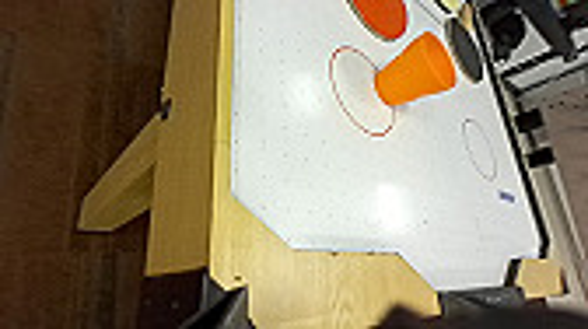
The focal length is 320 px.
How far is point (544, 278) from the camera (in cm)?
61.8
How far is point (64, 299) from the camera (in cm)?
74.8
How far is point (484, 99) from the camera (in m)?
0.731
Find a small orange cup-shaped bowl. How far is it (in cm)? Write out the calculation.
Pixel: (418, 75)
Edge pixels: (376, 90), (445, 56)
Apparent size = √((445 - 376)² + (90 - 56)²) = 77 px
Physical size ≈ 9.7 cm
Distance from the camera = focal length × physical size / apparent size = 320 × 9.7 / 77 = 40.3 cm
